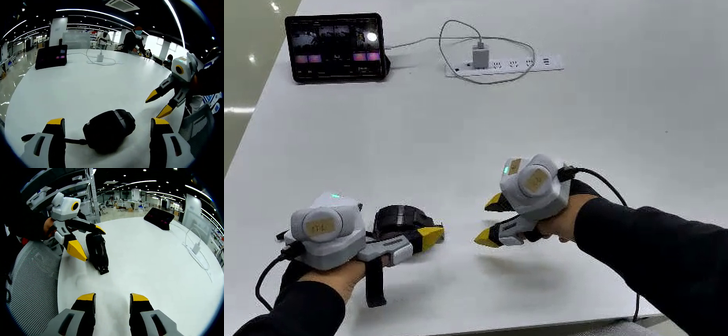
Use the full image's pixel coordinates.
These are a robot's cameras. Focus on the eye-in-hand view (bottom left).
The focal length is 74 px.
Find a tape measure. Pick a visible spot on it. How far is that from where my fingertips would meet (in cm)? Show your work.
Where the fingertips would meet: pixel (114, 290), depth ≈ 12.5 cm
Tape measure: pixel (98, 250), depth ≈ 18.4 cm
Forward = object depth − fingertip depth = 18.4 − 12.5 = 5.9 cm
Right of the fingertips ≈ -4.0 cm
Down from the fingertips ≈ -7.8 cm
Total distance = √(forward² + right² + down²) = √(5.9² + (-4.0)² + (-7.8)²) = 10.6 cm
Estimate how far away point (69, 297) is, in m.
0.150
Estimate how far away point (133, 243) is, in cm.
28.0
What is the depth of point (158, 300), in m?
0.127
